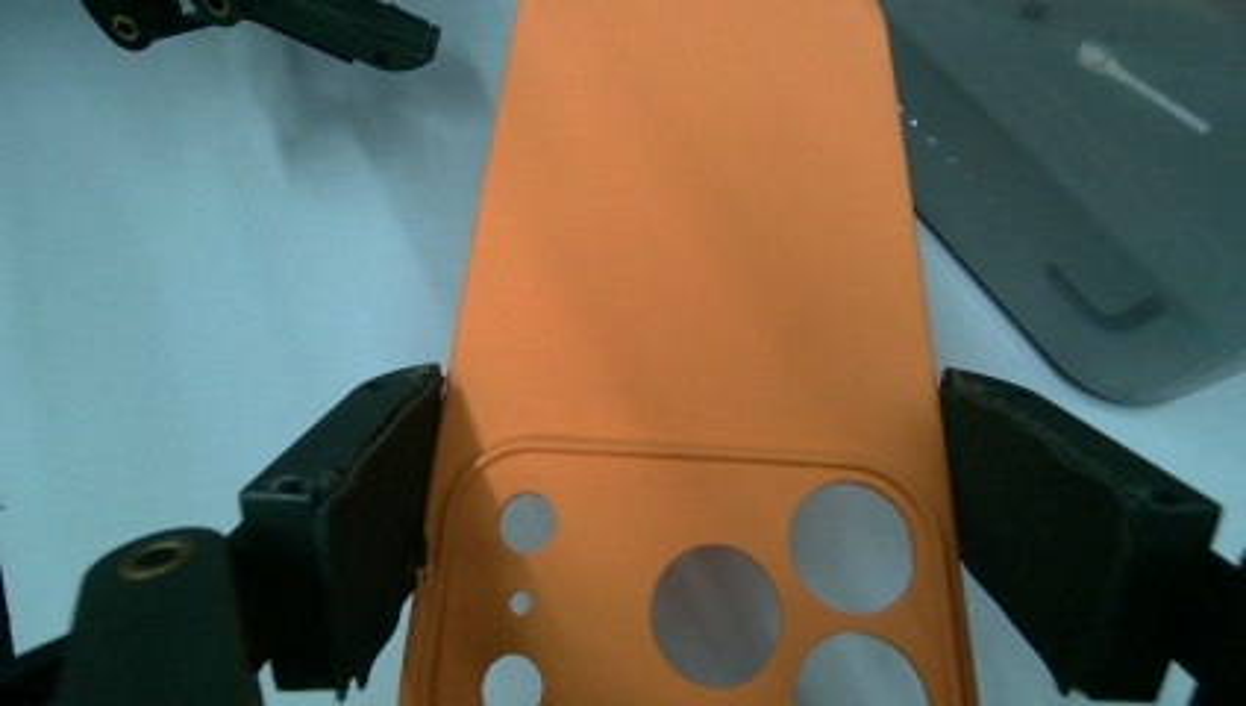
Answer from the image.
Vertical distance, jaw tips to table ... 4 centimeters.
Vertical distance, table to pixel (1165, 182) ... 0 centimeters.
